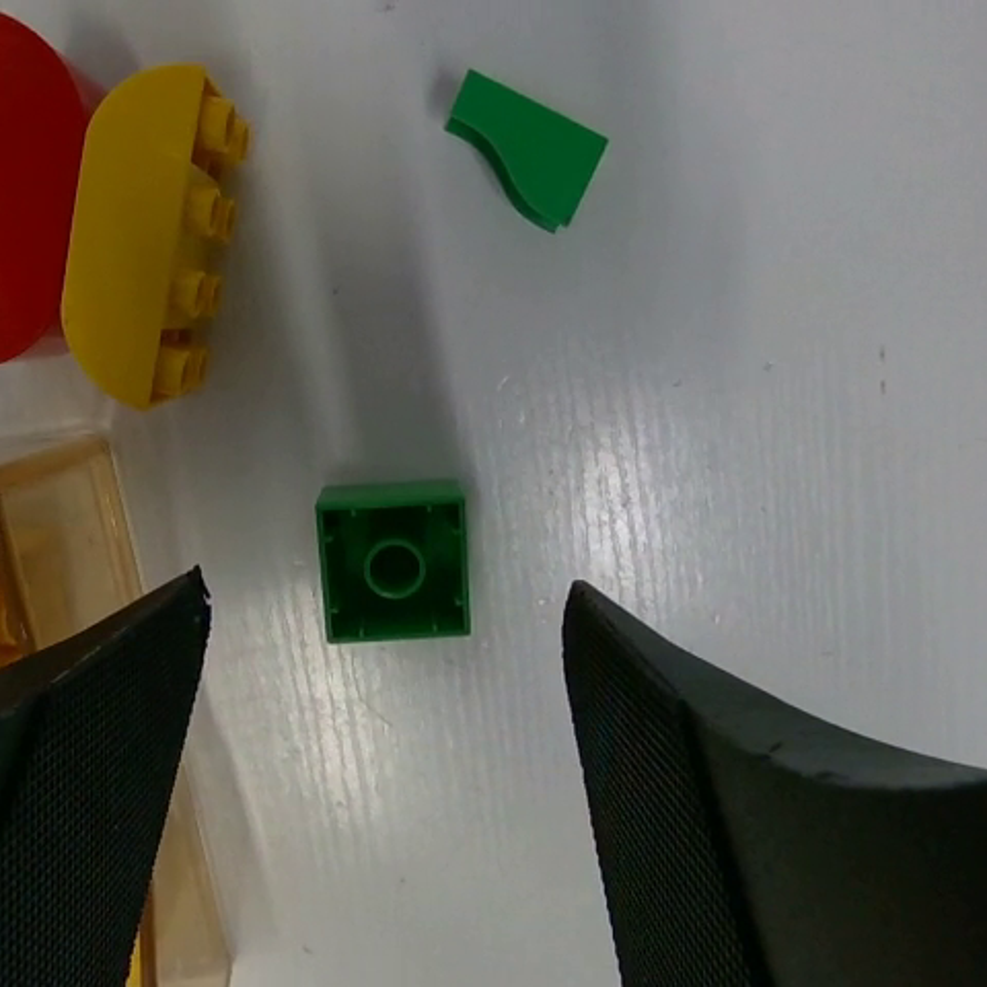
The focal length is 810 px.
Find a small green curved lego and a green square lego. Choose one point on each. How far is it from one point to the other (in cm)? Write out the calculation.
Small green curved lego: at (527, 149), depth ≈ 16.3 cm
Green square lego: at (395, 558), depth ≈ 17.7 cm
Gap in the image plane ≈ 8.8 cm
Depth gap = 17.7 − 16.3 = 1.4 cm
Straight-line distance = √(gap in the image plane² + depth gap²) = √(8.8² + 1.4²) = 8.9 cm
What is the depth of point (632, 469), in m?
0.193
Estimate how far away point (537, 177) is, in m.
0.165
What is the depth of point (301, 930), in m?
0.220
